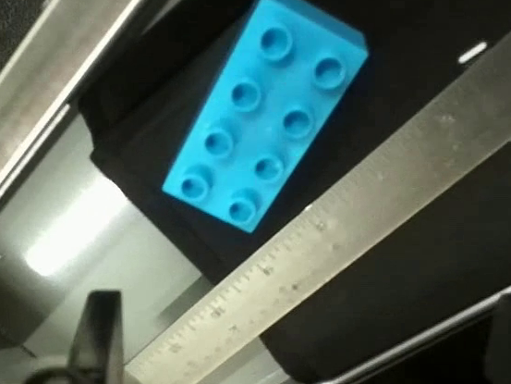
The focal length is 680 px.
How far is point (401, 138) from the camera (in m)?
0.213
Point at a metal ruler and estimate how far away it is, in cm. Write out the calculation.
Location: (377, 181)
Edge pixels: (410, 118), (458, 180)
Size in pixels = √((458 − 410)² + (180 − 118)²) = 78 px
True size ≈ 2.6 cm
Depth = focal length × true size ÷ size in pixels = 680 × 2.6 ÷ 78 = 22.7 cm
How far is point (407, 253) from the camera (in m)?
0.235
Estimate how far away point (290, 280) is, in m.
0.244
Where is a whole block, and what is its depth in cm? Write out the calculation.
Location: (265, 110)
Edge pixels: (214, 216), (321, 9)
Size in pixels = √((321 − 214)² + (216 − 9)²) = 233 px
True size ≈ 6.9 cm
Depth = focal length × true size ÷ size in pixels = 680 × 6.9 ÷ 233 = 20.1 cm
